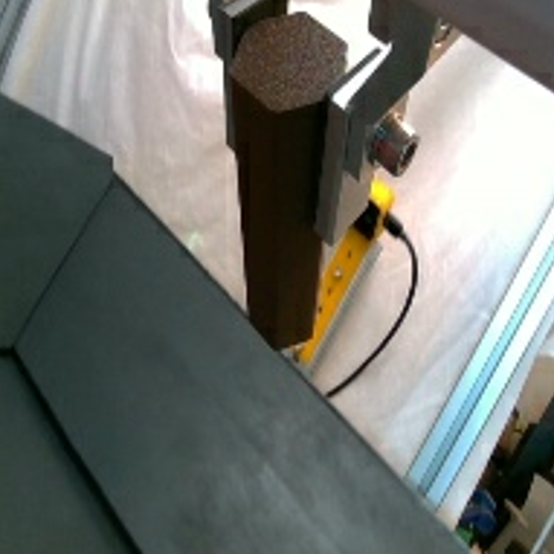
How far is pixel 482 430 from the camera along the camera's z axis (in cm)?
48.4

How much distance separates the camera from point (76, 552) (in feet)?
1.138

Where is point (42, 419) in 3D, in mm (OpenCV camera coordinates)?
(-224, 101, 426)

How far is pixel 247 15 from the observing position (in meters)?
0.127

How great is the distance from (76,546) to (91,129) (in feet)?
1.728

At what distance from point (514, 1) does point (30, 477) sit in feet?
1.362

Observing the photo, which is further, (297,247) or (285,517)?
(285,517)

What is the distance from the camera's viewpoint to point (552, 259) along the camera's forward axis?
0.484m

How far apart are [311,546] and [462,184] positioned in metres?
0.350

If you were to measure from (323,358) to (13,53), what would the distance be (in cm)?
74.4

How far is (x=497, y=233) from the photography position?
516mm

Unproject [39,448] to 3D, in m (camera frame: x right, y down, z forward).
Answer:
(-0.212, 0.114, 0.398)

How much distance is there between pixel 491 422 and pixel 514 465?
435.3cm

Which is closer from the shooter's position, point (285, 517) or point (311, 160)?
point (311, 160)

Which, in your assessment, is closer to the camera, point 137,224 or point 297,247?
point 297,247

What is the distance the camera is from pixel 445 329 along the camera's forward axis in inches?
20.56

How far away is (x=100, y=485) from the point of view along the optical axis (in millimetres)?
395

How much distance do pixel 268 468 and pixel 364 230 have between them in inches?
8.78

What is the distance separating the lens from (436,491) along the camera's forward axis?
473 millimetres

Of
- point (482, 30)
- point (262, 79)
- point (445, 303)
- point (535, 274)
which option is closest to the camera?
point (482, 30)

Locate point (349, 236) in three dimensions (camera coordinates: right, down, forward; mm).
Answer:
(84, -36, 534)

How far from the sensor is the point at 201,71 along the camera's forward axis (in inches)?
26.92

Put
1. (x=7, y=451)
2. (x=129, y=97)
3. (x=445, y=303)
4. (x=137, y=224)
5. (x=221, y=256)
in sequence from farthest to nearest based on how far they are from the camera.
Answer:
1. (x=129, y=97)
2. (x=221, y=256)
3. (x=137, y=224)
4. (x=445, y=303)
5. (x=7, y=451)
